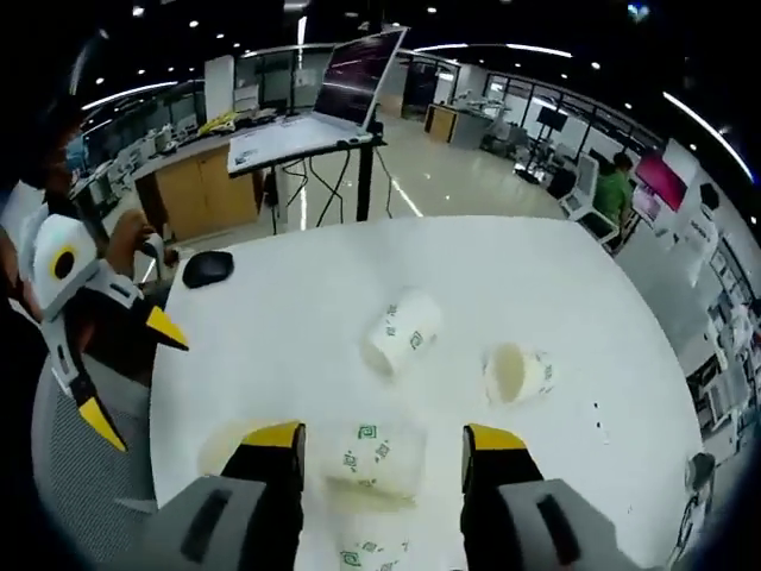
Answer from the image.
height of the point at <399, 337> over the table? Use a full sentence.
The point at <399, 337> is 5.5 cm above the table.
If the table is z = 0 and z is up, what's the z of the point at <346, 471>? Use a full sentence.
The point at <346, 471> is 5.1 cm above the table.
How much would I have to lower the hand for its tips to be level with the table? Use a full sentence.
The fingertips are 13.3 cm off the table.
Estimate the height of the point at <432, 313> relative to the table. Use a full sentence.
The point at <432, 313> is 5.9 cm above the table.
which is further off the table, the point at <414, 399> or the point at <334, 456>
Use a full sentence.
Of the point at <414, 399> and the point at <334, 456>, the point at <334, 456> is higher.
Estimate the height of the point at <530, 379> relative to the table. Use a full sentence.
The point at <530, 379> is 6.3 cm above the table.
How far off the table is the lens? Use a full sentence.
The lens's height over the table is 26.5 cm.
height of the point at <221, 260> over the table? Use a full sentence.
The point at <221, 260> is 1.7 cm above the table.
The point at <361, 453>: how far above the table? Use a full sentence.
The point at <361, 453> is 6.1 cm above the table.
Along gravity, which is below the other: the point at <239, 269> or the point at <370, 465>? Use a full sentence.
The one that's lower is the point at <239, 269>.
